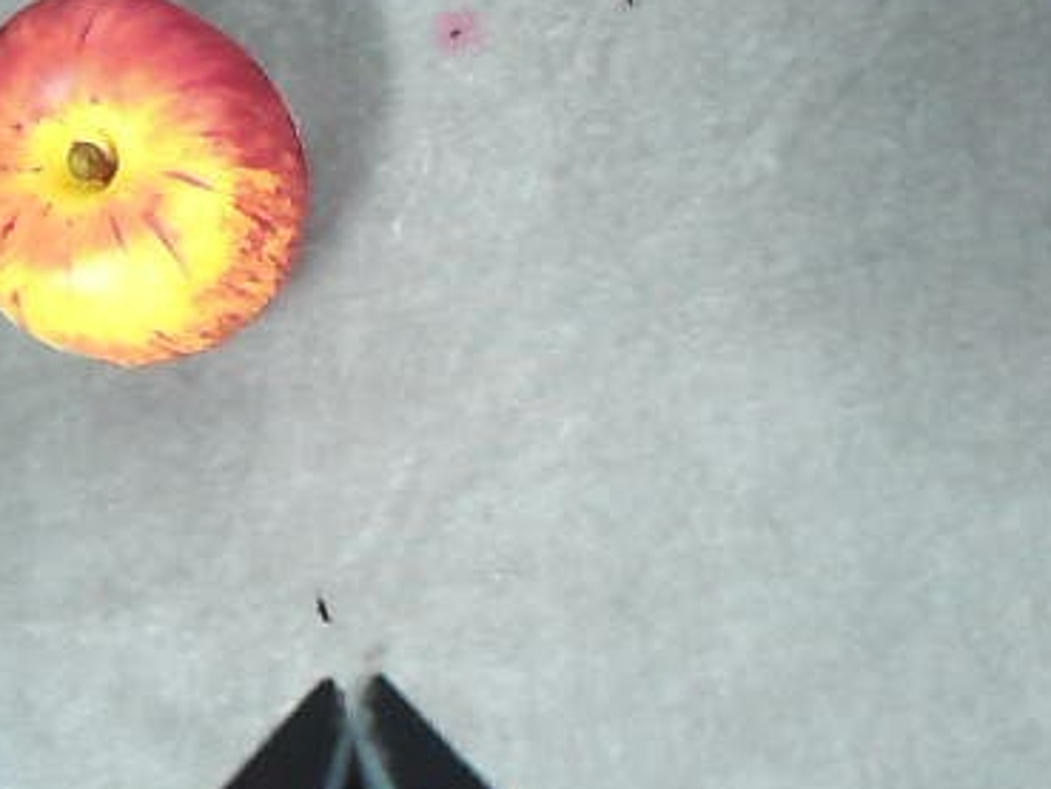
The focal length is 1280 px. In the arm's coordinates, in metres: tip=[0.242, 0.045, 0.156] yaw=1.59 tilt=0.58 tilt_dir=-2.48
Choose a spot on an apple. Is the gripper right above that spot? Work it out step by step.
Apple: pixel (123, 180)
Going straight down, the gripper lands at: (611, 641)
Gap right in the image ≈ -0.083 m
Gap up in the image ≈ 0.090 m
Image right, in the arm's axes = (cos(yaw), sin(yaw)) = (cos(1.59), sin(1.59)) = (-0.019, 1.000)
Image up, in the arm's axes = (-sin(yaw), cos(yaw)) = (-1.000, -0.019)
Move = gap right × image right + gap up × image up = -0.083 × (-0.019, 1.000) + 0.090 × (-1.000, -0.019) = (-0.088, -0.085) m
Target = tip + move = (0.242, 0.045) + (-0.088, -0.085) = (0.154, -0.040) m
Length of the move = √((-0.088)² + (-0.085)²) = 0.122 m
Lined up (within 0.02 m)? 0.122 ≥ 0.02, so no
